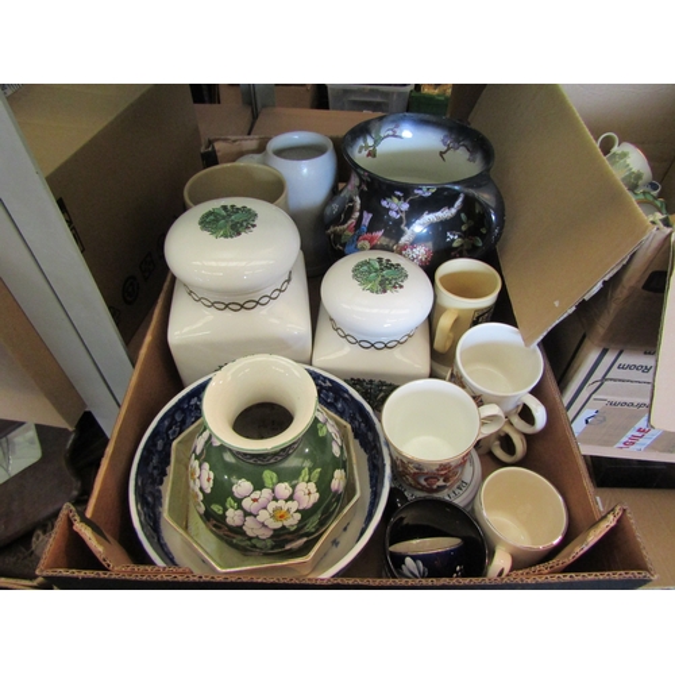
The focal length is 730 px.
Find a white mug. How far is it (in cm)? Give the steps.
Location: (305, 188)
Opposite edges: (293, 131), (321, 273)
Size in the image = √((321 − 293)² + (273 − 131)²) = 145 px
Real size ≈ 14.7 cm
Distance = focal length × real size ÷ size in the image = 730 × 14.7 ÷ 145 = 74.0 cm
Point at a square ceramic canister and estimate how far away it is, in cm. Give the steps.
Location: (236, 286)
Opposite edges: (232, 359), (239, 197)
Size in the image = √((239 − 232)² + (359 − 197)²) = 162 px
Real size ≈ 13.8 cm
Distance = focal length × real size ÷ size in the image = 730 × 13.8 ÷ 162 = 62.2 cm
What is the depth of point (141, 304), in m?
0.774
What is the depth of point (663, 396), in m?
0.519
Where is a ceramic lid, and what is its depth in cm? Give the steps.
Location: (232, 246)
Opposite edges: (165, 251), (299, 239)
Size in the image = √((299 − 165)² + (251 − 239)²) = 135 px
Real size ≈ 11.0 cm
Distance = focal length × real size ÷ size in the image = 730 × 11.0 ÷ 135 = 59.5 cm
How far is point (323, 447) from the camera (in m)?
0.544
